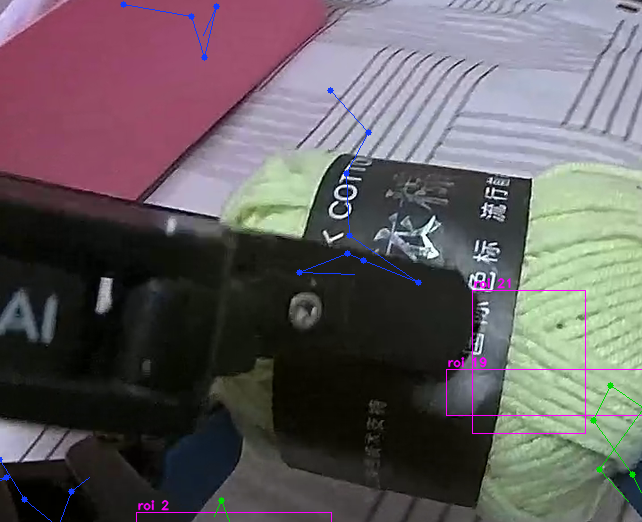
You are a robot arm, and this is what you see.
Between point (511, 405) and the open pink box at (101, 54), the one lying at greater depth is the open pink box at (101, 54).
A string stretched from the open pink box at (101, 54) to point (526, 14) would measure 28.1 centimeters.
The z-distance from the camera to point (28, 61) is 25.1 centimeters.
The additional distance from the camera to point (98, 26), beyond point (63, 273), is 22.2 centimeters.
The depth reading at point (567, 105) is 32.0 centimeters.
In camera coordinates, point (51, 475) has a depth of 8.7 centimeters.
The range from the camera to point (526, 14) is 41.5 centimeters.
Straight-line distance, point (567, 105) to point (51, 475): 30.6 centimeters.
